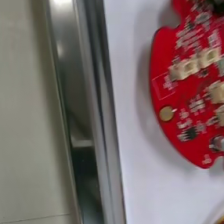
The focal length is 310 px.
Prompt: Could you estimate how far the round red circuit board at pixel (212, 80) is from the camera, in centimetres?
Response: 14.5 centimetres.

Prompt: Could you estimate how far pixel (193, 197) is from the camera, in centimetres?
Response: 16.6 centimetres.

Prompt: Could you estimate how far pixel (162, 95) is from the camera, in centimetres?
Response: 14.2 centimetres.

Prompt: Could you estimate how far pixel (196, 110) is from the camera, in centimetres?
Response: 14.6 centimetres.

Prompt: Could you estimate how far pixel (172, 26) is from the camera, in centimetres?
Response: 15.1 centimetres.

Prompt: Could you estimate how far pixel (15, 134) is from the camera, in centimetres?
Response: 14.1 centimetres.

